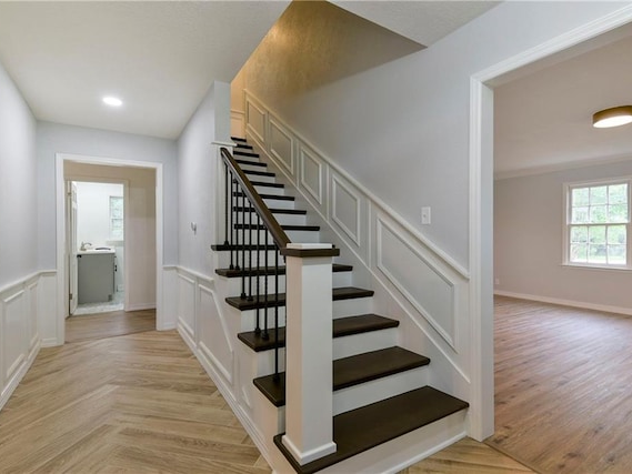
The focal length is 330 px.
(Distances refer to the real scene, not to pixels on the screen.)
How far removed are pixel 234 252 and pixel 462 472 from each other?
193cm

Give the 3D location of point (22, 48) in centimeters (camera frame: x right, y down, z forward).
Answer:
(-190, -123, 218)

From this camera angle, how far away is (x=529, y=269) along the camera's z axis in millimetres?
6220

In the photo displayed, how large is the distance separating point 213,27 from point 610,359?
4.38 m

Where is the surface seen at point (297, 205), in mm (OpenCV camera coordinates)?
(-206, -342, 3636)

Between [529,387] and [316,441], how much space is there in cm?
201

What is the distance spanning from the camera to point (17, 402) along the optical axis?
2327mm

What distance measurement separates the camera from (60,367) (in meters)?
2.94

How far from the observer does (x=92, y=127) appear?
12.2 ft

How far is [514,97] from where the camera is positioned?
3.20 m

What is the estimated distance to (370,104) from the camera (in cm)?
267

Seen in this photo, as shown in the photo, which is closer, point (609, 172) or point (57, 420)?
point (57, 420)

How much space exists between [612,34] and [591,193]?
5.24 metres

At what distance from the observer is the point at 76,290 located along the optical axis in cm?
519

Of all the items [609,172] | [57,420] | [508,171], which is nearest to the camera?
[57,420]

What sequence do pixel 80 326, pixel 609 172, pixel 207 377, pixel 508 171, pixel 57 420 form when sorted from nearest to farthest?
pixel 57 420, pixel 207 377, pixel 80 326, pixel 609 172, pixel 508 171

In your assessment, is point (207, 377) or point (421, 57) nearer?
point (421, 57)

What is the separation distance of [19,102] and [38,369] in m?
2.28

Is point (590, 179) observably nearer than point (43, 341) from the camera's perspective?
No

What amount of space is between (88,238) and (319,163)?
572cm

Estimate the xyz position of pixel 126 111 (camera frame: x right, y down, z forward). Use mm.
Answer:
(-1864, -1234, 3283)

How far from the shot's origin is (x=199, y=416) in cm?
214

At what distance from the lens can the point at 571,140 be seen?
175 inches
